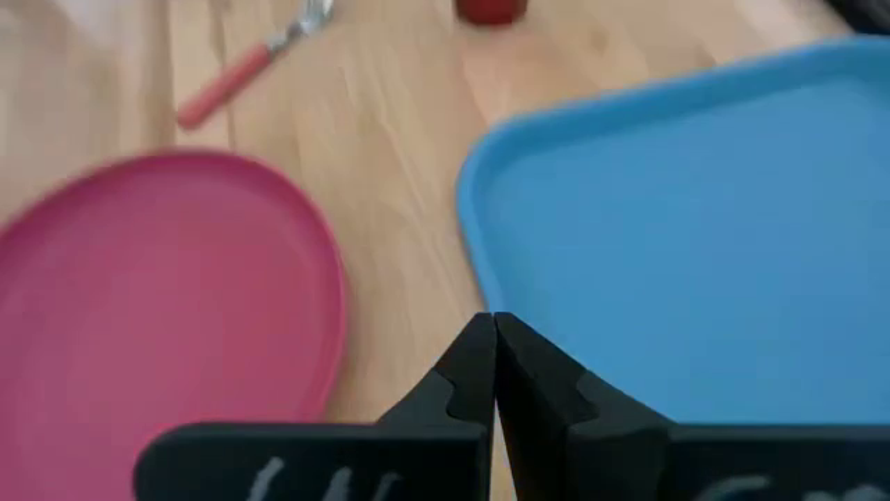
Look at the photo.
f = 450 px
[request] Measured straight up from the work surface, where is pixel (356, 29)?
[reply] approximately 0.000 metres
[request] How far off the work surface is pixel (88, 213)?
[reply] approximately 0.017 metres
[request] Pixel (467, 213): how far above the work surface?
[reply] approximately 0.021 metres
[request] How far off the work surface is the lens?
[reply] approximately 0.263 metres
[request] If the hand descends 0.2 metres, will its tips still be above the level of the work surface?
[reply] no
